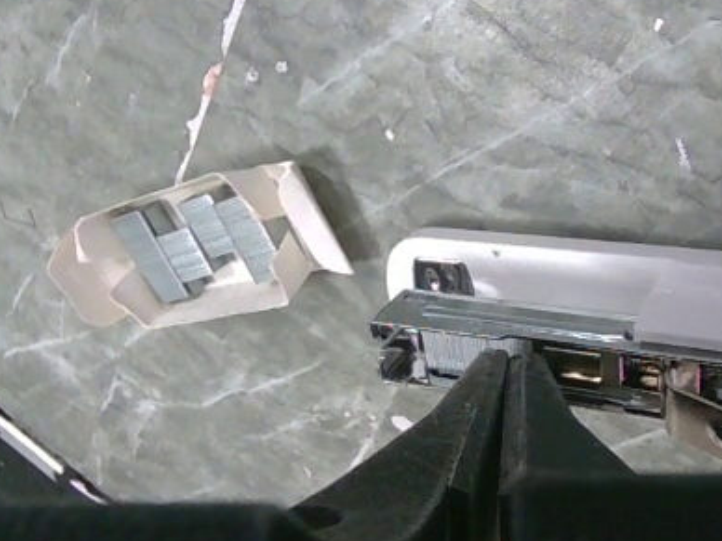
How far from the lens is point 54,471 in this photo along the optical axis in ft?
1.089

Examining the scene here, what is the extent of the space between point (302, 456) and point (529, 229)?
0.114 metres

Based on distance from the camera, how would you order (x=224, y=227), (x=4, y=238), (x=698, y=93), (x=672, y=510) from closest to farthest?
(x=672, y=510) < (x=698, y=93) < (x=224, y=227) < (x=4, y=238)

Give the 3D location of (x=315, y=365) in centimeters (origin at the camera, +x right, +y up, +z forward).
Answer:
(-1.1, -2.6, 22.7)

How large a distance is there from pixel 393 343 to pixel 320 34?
6.7 centimetres

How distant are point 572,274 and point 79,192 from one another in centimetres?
14.9

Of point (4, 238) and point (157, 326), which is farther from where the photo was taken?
point (4, 238)

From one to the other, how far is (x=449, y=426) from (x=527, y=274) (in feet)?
0.222

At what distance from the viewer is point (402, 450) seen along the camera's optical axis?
9.7 cm

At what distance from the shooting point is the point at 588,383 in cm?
14.3

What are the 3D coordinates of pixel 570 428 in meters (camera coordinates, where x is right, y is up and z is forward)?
(0.026, -0.020, 0.098)

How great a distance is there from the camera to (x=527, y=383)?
0.118m

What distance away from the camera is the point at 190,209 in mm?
214

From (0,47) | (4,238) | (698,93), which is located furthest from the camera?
(4,238)

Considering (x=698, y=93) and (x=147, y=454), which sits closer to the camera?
(x=698, y=93)

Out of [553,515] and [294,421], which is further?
[294,421]

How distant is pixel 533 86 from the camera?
0.506 ft

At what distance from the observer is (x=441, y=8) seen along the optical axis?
158 mm

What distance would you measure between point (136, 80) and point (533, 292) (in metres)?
0.113

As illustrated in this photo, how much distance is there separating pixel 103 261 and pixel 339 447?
0.081m

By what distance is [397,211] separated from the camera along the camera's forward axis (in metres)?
0.187

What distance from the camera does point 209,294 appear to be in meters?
0.235

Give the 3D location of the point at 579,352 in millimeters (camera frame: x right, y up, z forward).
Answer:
(39, -15, 140)
